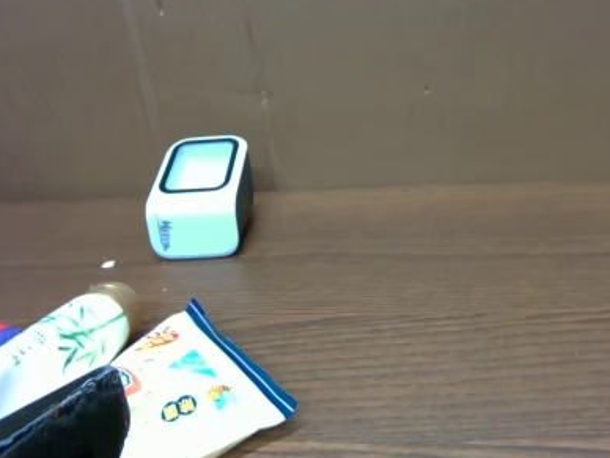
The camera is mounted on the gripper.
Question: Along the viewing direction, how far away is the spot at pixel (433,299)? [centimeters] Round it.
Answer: 41

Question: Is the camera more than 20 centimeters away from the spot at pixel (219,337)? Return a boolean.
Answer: True

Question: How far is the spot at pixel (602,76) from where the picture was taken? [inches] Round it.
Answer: 20

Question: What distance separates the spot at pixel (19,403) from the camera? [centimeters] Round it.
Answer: 30

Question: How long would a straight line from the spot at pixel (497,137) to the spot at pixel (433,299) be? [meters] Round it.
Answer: 0.26

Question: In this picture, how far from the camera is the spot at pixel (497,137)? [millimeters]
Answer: 576

